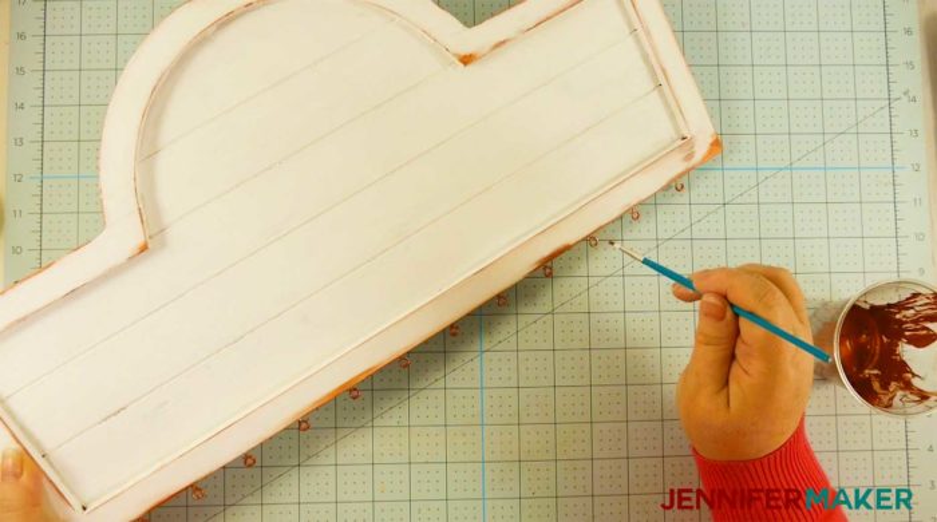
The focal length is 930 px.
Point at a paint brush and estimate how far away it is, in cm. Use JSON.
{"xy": [735, 308], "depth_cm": 58.5}
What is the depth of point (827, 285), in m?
0.71
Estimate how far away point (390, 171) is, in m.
0.63
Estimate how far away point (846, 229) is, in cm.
71.1
